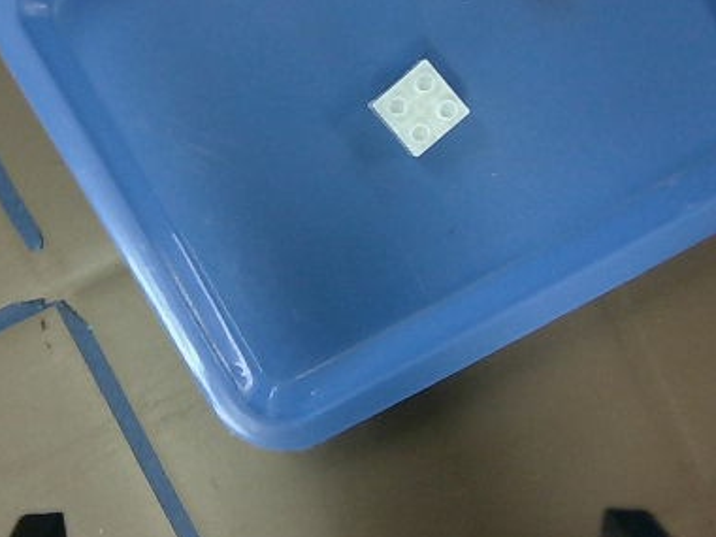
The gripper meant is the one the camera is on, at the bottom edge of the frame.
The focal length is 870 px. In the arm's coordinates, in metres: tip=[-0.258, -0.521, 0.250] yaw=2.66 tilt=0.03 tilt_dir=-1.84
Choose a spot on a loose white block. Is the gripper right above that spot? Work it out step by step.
Loose white block: at (417, 108)
Spot straight below the gripper: (304, 280)
Error right in the picture ~ 0.052 m
Error up in the picture ~ 0.082 m
Picture right, in the arm's axes = (cos(yaw), sin(yaw)) = (cos(2.66), sin(2.66)) = (-0.886, 0.463)
Picture up, in the arm's axes = (-sin(yaw), cos(yaw)) = (-0.463, -0.886)
Move = error right * picture right + error up * picture up = 0.052 * (-0.886, 0.463) + 0.082 * (-0.463, -0.886) = (-0.084, -0.049) m
New position = tip + move = (-0.258, -0.521) + (-0.084, -0.049) = (-0.342, -0.570) m
Length of the move = sqrt((-0.084)**2 + (-0.049)**2) = 0.097 m
Lined up (within 0.02 m)? 0.097 >= 0.02, so no
